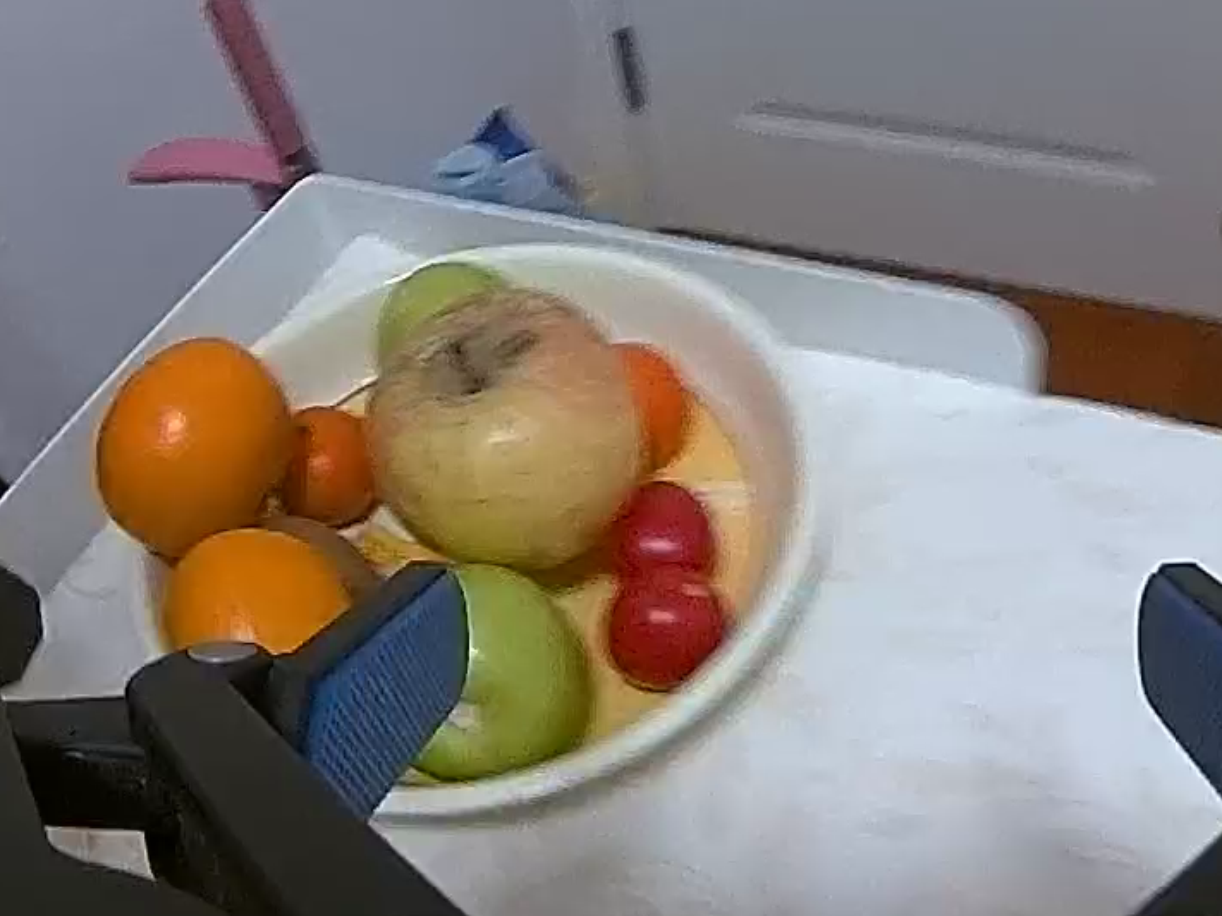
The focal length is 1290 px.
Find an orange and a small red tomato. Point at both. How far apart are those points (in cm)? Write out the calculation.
Orange: at (198, 444), depth: about 30.7 cm
Small red tomato: at (667, 622), depth: about 30.7 cm
Gap in the image plane: about 13.0 cm
Depth gap = 30.7 - 30.7 = 0.0 cm
Distance = sqrt(gap in the image plane^2 + depth gap^2) = sqrt(13.0^2 + 0.0^2) = 13.0 cm
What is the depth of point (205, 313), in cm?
41.3
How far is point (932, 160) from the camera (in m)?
1.463
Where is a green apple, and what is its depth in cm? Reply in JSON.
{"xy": [523, 693], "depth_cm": 28.3}
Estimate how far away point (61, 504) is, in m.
0.358
